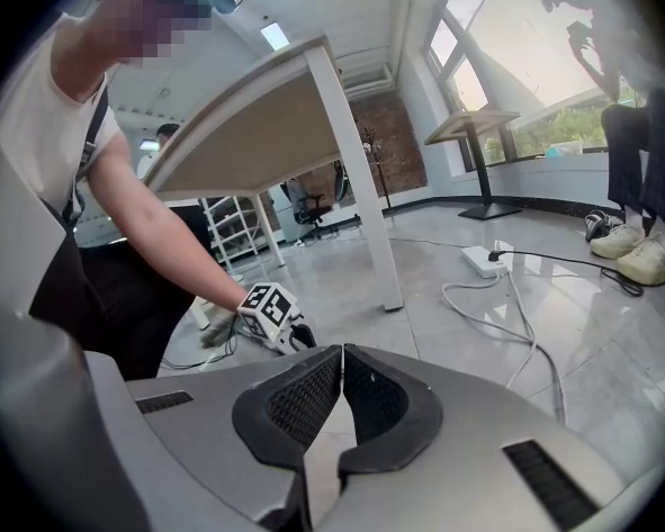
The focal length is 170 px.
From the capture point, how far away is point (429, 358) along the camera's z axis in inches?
9.70

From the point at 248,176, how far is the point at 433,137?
4.300ft

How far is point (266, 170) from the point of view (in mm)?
854

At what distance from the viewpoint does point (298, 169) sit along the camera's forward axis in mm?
1034

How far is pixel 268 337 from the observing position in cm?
27.6

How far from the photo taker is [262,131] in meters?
0.461

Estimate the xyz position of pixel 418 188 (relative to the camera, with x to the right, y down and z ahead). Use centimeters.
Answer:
(168.1, -154.0, 298.4)

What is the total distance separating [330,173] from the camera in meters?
3.136

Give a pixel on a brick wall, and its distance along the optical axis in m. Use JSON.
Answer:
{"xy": [407, 134], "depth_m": 2.688}

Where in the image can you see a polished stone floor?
[448,305]

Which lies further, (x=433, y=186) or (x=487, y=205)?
(x=433, y=186)

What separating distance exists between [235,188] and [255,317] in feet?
3.340

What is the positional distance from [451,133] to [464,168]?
139.7 centimetres

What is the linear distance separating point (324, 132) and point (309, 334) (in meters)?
0.765

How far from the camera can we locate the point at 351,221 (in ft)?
11.004

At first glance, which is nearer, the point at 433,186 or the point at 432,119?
the point at 432,119

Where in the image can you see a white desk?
[277, 91]

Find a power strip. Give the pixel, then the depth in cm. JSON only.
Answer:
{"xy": [483, 261], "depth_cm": 39.9}

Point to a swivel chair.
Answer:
[308, 208]

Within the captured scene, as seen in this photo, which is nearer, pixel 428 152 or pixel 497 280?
pixel 497 280

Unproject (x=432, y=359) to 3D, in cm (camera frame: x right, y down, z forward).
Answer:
(16.7, 15.8, 24.1)

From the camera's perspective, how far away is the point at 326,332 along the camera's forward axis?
0.420 m
